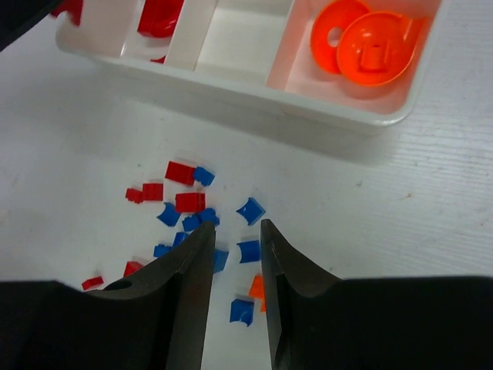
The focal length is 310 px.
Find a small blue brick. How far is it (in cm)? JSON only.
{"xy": [202, 175], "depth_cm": 25.5}
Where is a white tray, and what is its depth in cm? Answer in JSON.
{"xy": [239, 52], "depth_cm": 25.2}
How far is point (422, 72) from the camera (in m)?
0.149
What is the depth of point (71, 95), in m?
0.329
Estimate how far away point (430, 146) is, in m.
0.200
